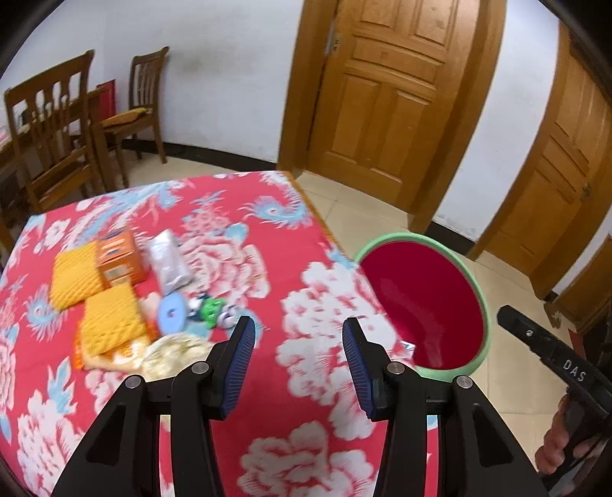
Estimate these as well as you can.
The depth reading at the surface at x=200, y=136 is 137.7 centimetres.
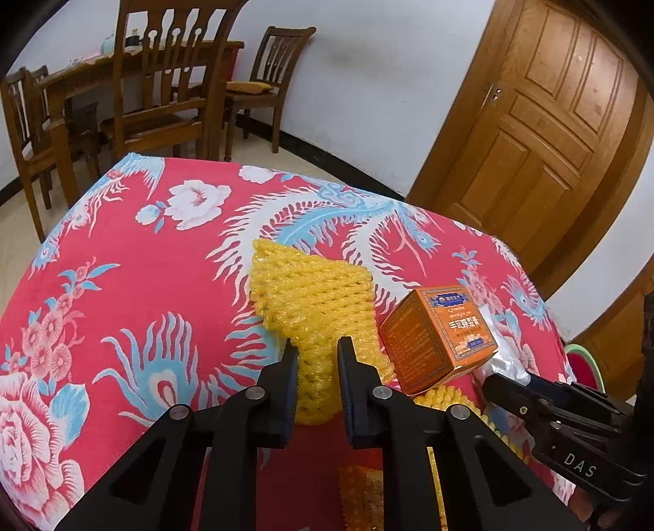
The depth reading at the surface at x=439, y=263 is 22.5 centimetres.
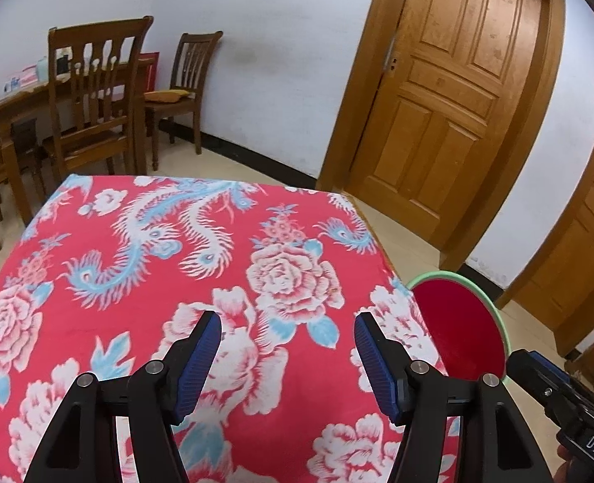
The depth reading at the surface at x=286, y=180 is 161.4 centimetres.
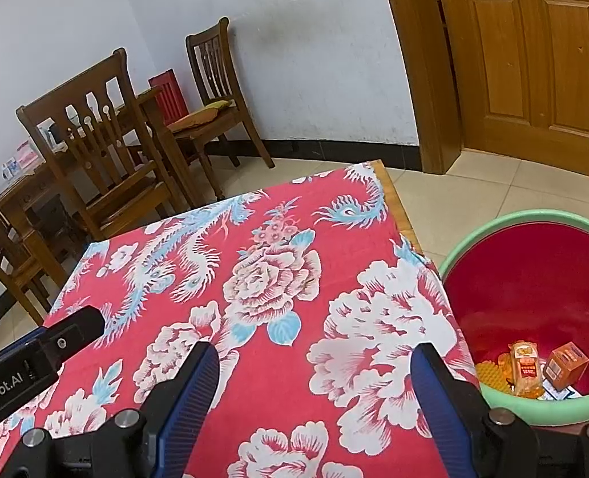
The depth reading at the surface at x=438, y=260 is 105.8 centimetres.
